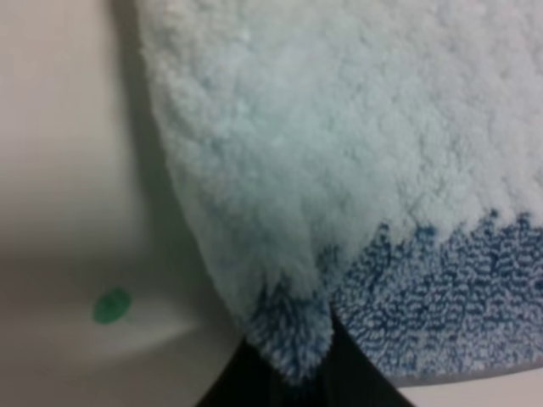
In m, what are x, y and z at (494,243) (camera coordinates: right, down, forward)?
(0.053, 0.009, 0.125)

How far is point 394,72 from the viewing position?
106 millimetres

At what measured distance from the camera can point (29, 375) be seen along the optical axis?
11.4 cm

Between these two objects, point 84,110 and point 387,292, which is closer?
point 84,110

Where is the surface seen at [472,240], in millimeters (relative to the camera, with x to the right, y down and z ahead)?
(47, 8, 123)

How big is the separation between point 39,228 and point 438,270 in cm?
8.8

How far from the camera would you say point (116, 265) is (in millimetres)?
111

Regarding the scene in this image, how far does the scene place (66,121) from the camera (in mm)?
96

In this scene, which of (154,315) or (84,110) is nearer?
(84,110)

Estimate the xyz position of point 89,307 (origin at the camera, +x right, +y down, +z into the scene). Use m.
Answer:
(-0.040, 0.022, 0.112)

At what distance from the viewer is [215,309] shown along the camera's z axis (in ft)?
0.40

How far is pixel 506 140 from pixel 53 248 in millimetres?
101

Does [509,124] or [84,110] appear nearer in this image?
[84,110]

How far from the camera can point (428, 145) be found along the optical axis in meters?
0.11

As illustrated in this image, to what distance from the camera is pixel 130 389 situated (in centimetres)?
12.3

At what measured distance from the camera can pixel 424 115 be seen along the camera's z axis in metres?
0.11

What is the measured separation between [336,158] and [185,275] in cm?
4.3

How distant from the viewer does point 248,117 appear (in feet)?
0.33

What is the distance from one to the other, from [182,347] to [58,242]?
39 mm

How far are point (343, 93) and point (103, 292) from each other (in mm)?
66
